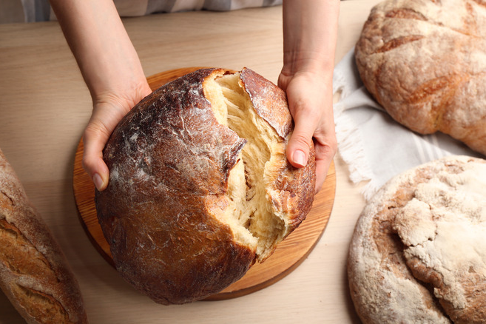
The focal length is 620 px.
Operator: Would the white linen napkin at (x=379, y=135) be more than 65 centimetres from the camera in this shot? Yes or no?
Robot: Yes
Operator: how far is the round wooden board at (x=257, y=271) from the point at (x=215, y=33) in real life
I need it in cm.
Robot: 36.4 centimetres
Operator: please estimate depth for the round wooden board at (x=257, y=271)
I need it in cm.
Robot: 74.3 centimetres
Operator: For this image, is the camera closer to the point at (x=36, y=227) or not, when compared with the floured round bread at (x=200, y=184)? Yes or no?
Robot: No
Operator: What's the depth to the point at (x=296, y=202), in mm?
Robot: 621 millimetres
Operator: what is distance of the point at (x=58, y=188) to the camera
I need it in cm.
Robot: 80.6 centimetres
